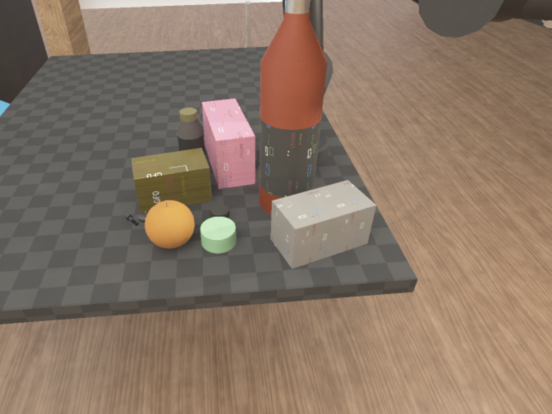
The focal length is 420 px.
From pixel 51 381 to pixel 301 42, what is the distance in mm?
1082

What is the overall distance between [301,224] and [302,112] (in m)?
0.149

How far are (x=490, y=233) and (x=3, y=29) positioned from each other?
7.339ft

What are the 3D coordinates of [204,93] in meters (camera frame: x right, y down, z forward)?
(-0.184, -0.290, 1.053)

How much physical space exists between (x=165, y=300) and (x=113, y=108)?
61.5 centimetres

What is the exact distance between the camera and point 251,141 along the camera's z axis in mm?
685

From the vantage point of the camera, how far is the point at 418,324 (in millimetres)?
1293

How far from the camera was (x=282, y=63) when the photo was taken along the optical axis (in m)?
0.525

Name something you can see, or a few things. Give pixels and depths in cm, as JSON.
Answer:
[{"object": "box", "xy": [172, 178], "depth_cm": 64.2}, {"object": "cylinder", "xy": [218, 234], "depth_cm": 58.8}, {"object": "bottle", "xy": [290, 107], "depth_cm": 55.2}]

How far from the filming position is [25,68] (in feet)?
6.577

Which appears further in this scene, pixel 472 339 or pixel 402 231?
pixel 402 231

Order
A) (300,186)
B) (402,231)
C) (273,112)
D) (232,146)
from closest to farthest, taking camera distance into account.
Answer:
(273,112), (300,186), (232,146), (402,231)

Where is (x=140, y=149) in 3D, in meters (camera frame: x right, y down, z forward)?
(-0.273, -0.117, 0.824)

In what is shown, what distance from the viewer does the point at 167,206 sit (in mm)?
574

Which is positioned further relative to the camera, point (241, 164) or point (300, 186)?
point (241, 164)

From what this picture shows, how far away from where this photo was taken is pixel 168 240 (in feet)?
1.857

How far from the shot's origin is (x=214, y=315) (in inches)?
50.26

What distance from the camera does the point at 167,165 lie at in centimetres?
65.3
